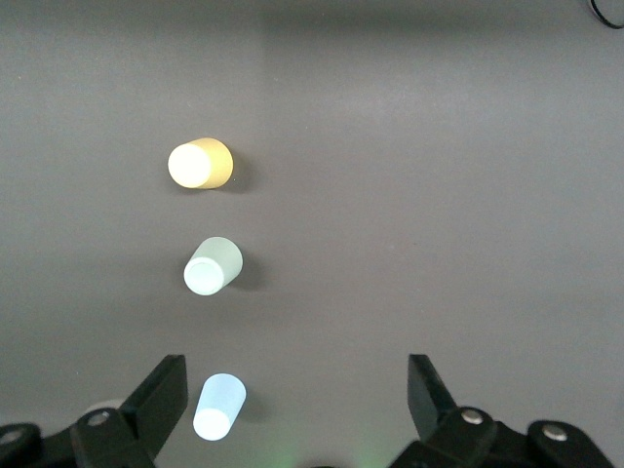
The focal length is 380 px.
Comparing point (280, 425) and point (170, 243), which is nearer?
point (170, 243)

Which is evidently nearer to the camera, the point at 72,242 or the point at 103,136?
the point at 103,136

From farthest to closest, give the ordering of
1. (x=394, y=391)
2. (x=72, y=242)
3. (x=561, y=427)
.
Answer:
1. (x=394, y=391)
2. (x=72, y=242)
3. (x=561, y=427)

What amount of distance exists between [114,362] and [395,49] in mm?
681

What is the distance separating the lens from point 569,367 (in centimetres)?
64.7

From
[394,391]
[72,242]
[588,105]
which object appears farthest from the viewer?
[394,391]

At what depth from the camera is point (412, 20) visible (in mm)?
523

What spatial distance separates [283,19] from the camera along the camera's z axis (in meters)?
0.525

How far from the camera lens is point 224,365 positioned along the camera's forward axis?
651mm

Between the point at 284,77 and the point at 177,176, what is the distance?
20.8 cm

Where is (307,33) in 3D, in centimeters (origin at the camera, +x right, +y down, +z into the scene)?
(-1.0, -28.4, 52.8)

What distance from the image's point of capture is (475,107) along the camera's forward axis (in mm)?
550

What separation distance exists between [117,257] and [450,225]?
536mm

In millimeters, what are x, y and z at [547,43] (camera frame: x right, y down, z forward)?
(330, -272, 529)

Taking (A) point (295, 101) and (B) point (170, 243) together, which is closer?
(A) point (295, 101)

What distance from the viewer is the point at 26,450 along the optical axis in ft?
0.310

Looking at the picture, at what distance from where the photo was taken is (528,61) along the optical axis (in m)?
0.535

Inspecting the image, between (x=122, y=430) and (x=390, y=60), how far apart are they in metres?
0.553

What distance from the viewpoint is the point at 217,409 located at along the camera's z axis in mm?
577

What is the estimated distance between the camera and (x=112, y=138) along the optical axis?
1.854ft

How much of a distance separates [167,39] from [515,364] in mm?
758

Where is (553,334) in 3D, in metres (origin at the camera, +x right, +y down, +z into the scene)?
(0.404, 0.169, 0.633)

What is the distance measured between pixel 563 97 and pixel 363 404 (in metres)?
0.585
